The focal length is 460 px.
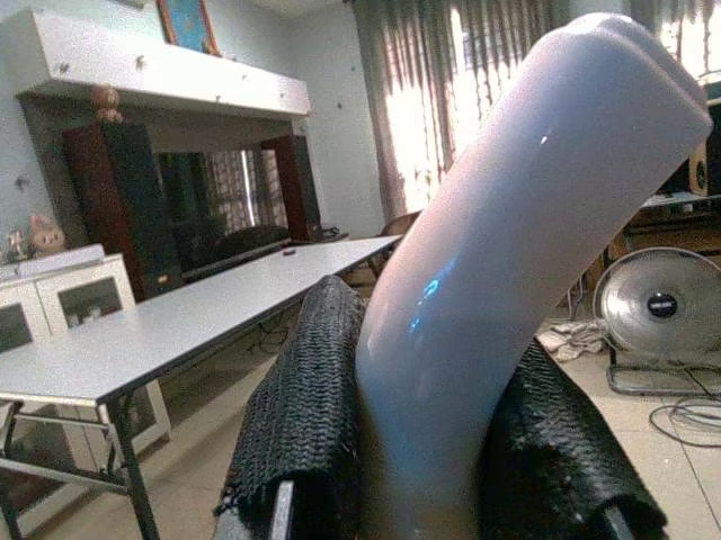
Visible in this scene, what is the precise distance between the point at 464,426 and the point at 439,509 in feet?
0.045

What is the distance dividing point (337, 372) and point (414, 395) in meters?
0.011

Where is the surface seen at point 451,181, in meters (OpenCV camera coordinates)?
(0.014, -0.013, 0.069)

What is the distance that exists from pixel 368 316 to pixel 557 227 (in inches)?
1.19

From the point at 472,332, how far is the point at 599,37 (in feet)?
0.145

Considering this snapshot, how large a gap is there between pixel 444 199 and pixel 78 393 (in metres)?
0.957

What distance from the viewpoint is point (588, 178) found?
6.2 centimetres

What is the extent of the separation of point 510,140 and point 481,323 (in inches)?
1.02

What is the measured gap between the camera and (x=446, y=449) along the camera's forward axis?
0.064 meters

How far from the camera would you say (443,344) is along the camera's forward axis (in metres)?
0.062

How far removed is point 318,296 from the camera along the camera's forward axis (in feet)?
0.297

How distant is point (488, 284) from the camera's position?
0.062 meters

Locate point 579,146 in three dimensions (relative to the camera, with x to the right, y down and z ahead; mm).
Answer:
(30, -16, 61)

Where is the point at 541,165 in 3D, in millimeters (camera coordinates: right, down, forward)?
(25, -14, 62)

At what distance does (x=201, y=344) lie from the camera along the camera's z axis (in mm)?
953

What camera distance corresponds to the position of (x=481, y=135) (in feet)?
0.226

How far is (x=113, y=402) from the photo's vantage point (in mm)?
831

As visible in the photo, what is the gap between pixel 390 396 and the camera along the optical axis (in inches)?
2.52
